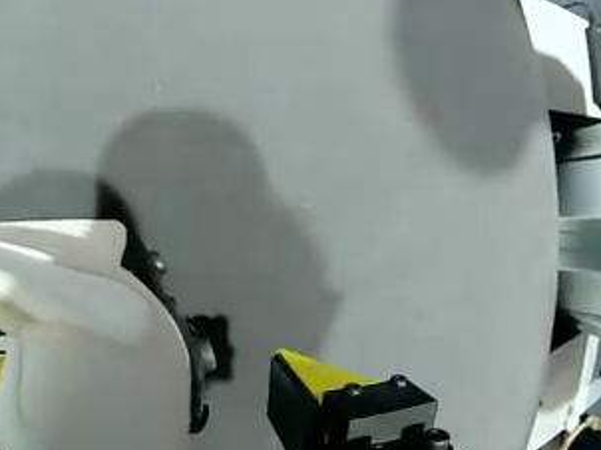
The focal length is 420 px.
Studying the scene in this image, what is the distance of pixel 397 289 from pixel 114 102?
15.9 cm

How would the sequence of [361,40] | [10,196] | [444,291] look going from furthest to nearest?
[444,291] > [361,40] > [10,196]

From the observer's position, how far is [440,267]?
220 millimetres

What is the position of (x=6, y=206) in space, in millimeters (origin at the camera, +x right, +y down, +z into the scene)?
(-115, -7, 138)

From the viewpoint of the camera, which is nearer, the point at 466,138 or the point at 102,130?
the point at 102,130

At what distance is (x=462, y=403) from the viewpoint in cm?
23.6

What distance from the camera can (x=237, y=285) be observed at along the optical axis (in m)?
0.176

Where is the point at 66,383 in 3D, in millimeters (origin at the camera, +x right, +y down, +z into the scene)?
(-37, 27, 58)

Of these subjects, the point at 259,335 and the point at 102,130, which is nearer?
the point at 102,130

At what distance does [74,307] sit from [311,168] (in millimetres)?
133

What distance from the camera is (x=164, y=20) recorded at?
0.527 feet

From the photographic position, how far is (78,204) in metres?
0.150

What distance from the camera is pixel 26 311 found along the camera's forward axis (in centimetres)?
6.4

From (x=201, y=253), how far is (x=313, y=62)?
10.1 cm

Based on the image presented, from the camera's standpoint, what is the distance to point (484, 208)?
23.3cm

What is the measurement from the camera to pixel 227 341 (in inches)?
6.92

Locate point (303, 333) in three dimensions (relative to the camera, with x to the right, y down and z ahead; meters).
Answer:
(0.003, 0.049, 0.189)

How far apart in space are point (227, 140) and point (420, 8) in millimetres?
143

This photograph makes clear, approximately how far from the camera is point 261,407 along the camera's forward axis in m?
0.183

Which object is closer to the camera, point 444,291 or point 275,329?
point 275,329

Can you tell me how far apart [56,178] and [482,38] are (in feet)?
0.840

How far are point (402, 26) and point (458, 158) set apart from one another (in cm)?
7.6

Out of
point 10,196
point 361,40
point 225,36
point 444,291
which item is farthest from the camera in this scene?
point 444,291
